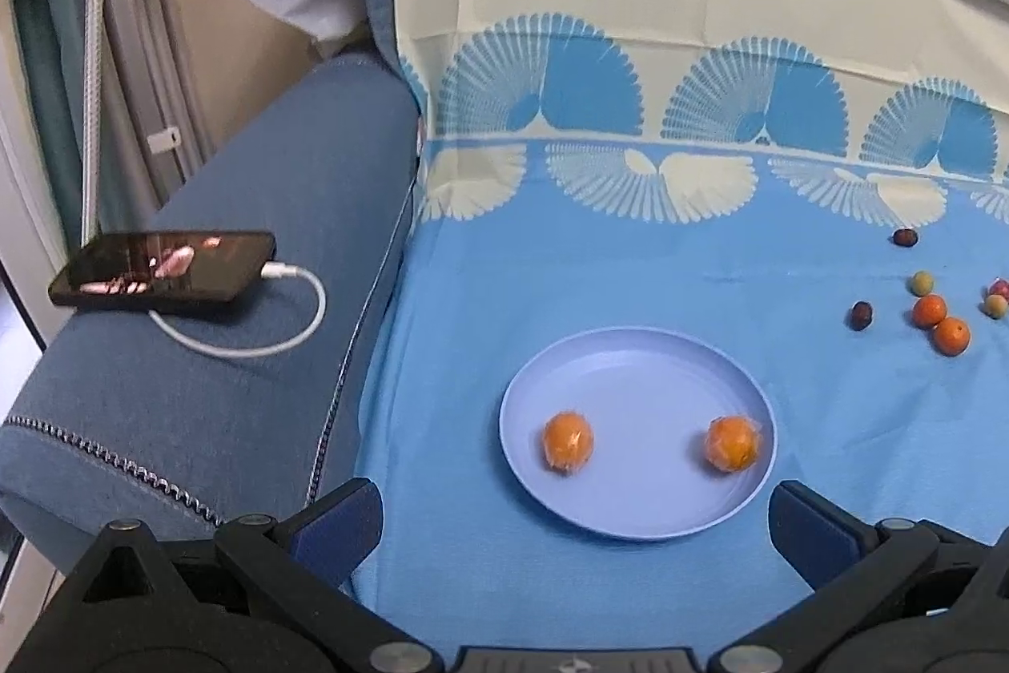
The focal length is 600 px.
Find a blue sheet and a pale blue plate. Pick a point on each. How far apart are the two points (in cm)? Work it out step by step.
Blue sheet: pixel (888, 425), depth ≈ 43.8 cm
Pale blue plate: pixel (648, 388), depth ≈ 46.9 cm
Difference across the image ≈ 20.1 cm
Depth difference = 46.9 - 43.8 = 3.1 cm
Distance = √(difference across the image² + depth difference²) = √(20.1² + 3.1²) = 20.3 cm
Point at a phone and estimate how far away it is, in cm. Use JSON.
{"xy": [186, 273], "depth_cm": 30.5}
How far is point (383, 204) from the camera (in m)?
0.556
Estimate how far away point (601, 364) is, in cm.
48.5
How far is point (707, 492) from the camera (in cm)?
39.5
